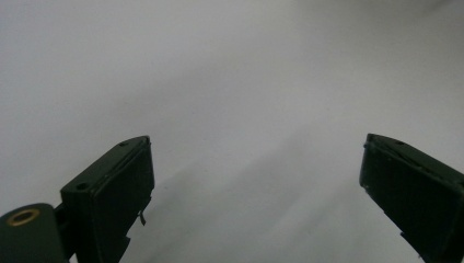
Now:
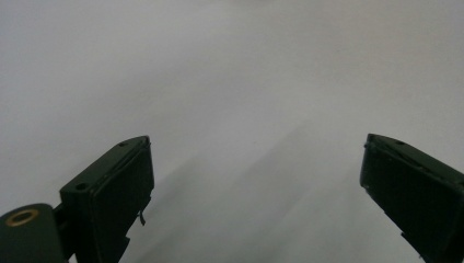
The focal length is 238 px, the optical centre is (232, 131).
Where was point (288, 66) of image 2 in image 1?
[350, 52]
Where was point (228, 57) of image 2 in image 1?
[297, 41]
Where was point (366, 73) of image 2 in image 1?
[418, 64]
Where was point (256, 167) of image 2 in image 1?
[331, 128]
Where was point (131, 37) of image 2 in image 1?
[214, 19]
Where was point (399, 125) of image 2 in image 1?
[453, 107]
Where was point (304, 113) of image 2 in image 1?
[368, 90]
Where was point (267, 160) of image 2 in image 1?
[339, 124]
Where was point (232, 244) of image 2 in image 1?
[316, 187]
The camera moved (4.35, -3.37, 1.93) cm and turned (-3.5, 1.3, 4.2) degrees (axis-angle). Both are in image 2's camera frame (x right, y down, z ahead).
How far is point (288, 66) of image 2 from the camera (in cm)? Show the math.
Same point in image 1: (350, 52)
Lens distortion: small
Corrected for the turn = (350, 52) rotated by (3.5, -1.3, -4.2) degrees = (339, 28)
Shift in x = 339 - 288 = 51 px
Pixels from centre = 339 - 232 = 107 px
Depth = (focal length · move right - pixels from centre · move ahead) / shift = (238 · 4.35 - 107 · 1.93) / 51 = (1035.3 - 206.51) / 51 = 828.79 / 51 = 16.3 cm
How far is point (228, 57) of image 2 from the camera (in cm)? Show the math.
Same point in image 1: (297, 41)
Lens distortion: small
Corrected for the turn = (297, 41) rotated by (3.5, -1.3, -4.2) degrees = (285, 20)
Shift in x = 285 - 228 = 57 px
Pixels from centre = 285 - 232 = 53 px
Depth = (focal length · move right - pixels from centre · move ahead) / shift = (238 · 4.35 - 53 · 1.93) / 57 = (1035.3 - 102.29) / 57 = 933.01 / 57 = 16.4 cm
